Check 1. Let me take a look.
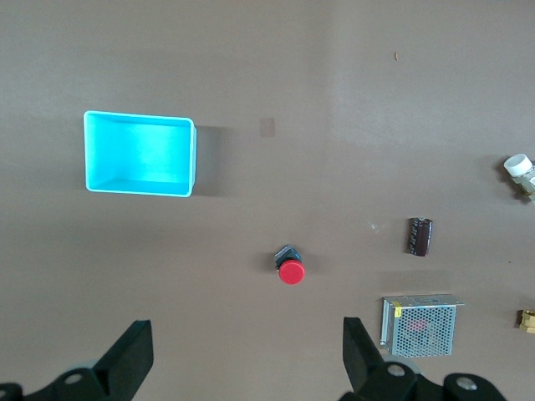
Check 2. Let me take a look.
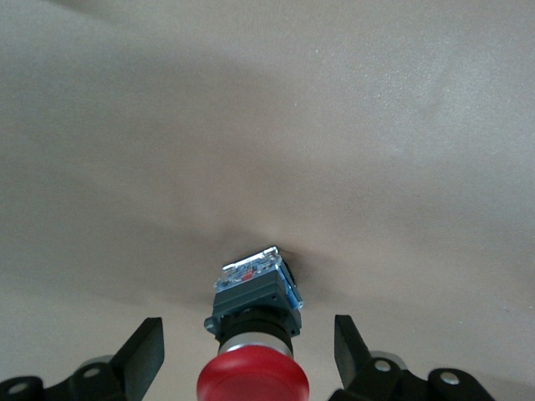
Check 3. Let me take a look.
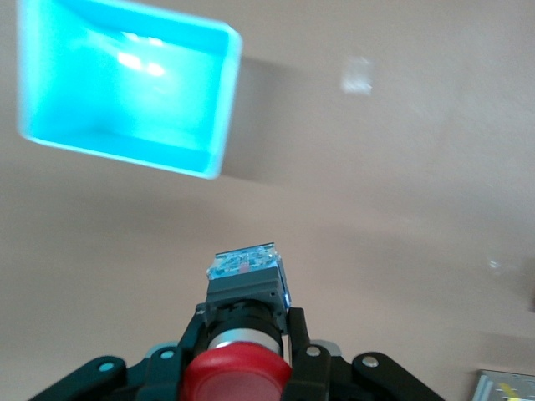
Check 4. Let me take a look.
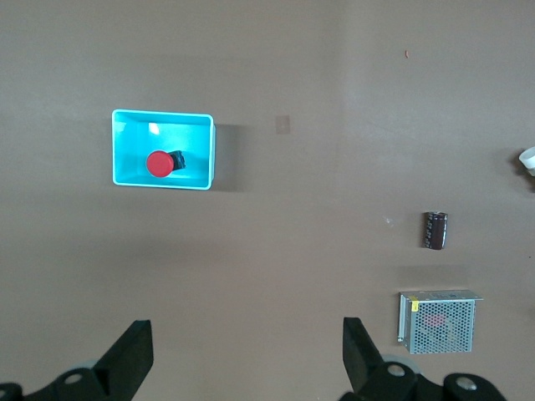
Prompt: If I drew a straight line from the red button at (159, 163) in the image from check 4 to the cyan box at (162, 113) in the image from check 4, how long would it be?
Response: approx 7.2 centimetres

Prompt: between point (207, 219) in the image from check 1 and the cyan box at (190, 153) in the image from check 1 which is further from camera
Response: Point (207, 219) in the image from check 1 is farther.

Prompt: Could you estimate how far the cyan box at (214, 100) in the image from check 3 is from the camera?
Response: The camera is 30.1 centimetres from the cyan box at (214, 100) in the image from check 3.

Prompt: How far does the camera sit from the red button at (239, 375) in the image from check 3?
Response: Close to 10.5 centimetres.

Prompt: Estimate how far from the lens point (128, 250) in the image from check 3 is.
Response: That's 34.0 centimetres.

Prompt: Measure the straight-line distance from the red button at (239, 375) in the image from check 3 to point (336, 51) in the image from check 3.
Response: roughly 27.6 centimetres

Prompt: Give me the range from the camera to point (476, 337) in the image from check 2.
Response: It's roughly 19.8 centimetres from the lens.

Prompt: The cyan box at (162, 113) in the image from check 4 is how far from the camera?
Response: 46.4 centimetres.

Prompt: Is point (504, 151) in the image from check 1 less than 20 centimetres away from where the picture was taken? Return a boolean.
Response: false

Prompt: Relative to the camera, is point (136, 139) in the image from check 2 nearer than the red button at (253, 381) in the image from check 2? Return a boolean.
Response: false

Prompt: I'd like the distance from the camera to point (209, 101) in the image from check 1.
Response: It's roughly 50.2 centimetres from the lens.

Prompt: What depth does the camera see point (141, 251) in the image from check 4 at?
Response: About 56.5 centimetres from the camera.

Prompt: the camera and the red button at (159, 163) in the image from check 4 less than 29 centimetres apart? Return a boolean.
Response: false

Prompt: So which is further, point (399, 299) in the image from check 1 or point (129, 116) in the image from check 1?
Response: Point (399, 299) in the image from check 1.

